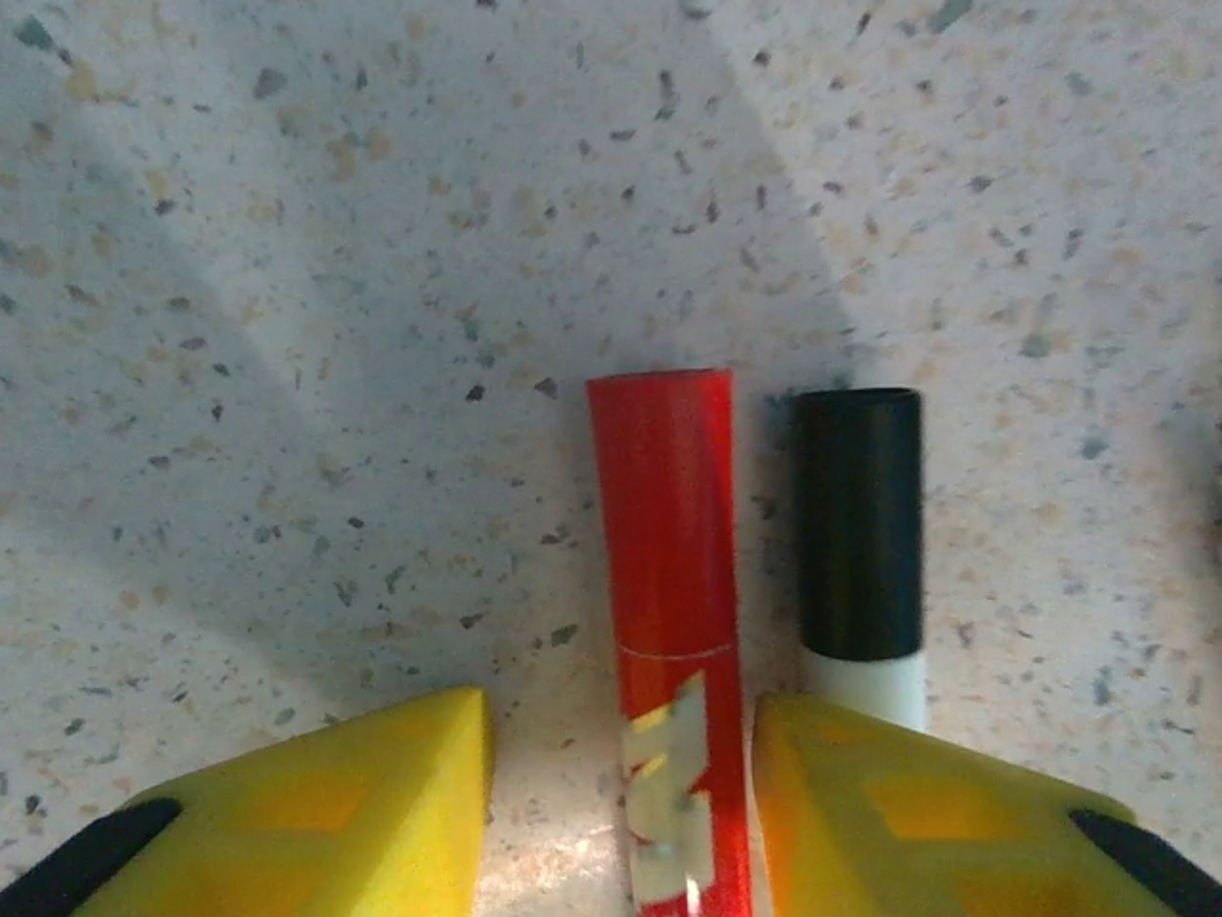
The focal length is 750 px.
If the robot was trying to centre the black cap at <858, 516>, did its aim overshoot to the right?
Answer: no
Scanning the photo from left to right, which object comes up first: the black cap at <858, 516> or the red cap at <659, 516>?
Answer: the red cap
